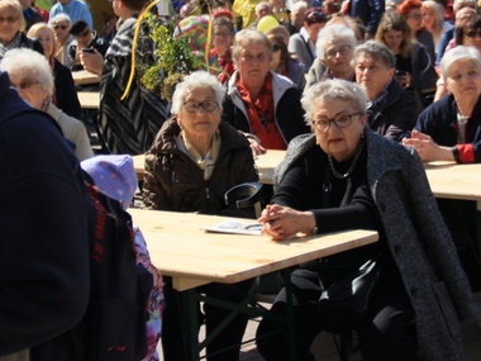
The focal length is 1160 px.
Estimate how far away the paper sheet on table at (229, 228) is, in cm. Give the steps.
Edge pixels: (203, 228), (262, 231)
Real size ≈ 23.2 cm
Size in the image = √((262 − 203)² + (231 − 228)²) = 59 px
Distance = focal length × real size ÷ size in the image = 1160 × 23.2 ÷ 59 = 456.1 cm
